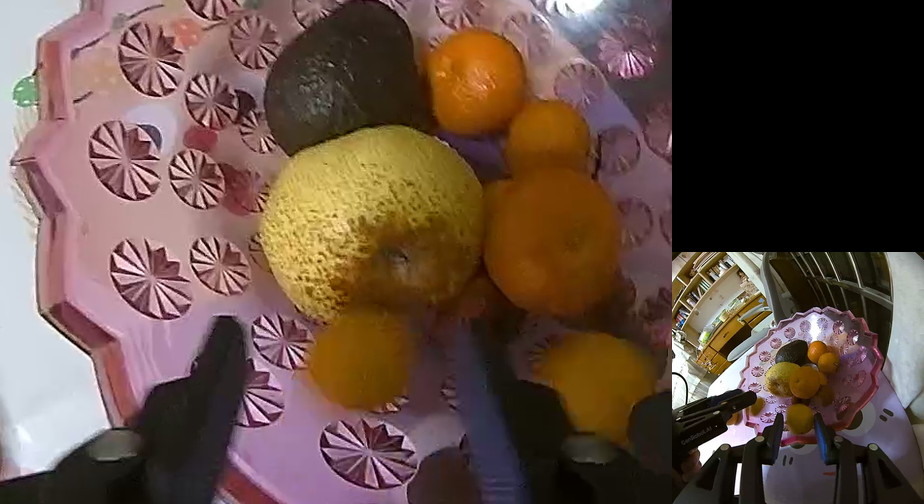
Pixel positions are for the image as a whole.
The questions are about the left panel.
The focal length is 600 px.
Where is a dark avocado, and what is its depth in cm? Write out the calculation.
Position in the image: (340, 72)
Opposite edges: (263, 87), (418, 59)
Apparent size = √((418 - 263)² + (87 - 59)²) = 158 px
True size ≈ 5.8 cm
Distance from the camera = focal length × true size / apparent size = 600 × 5.8 / 158 = 22.0 cm
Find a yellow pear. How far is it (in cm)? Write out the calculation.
Position in the image: (365, 213)
Opposite edges: (261, 235), (485, 213)
Apparent size = √((485 - 261)² + (235 - 213)²) = 225 px
True size ≈ 6.8 cm
Distance from the camera = focal length × true size / apparent size = 600 × 6.8 / 225 = 18.1 cm
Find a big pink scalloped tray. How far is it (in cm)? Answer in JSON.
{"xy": [114, 68], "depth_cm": 19.4}
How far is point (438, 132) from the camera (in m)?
0.241
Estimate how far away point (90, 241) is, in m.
0.162
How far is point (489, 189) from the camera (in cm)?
18.8
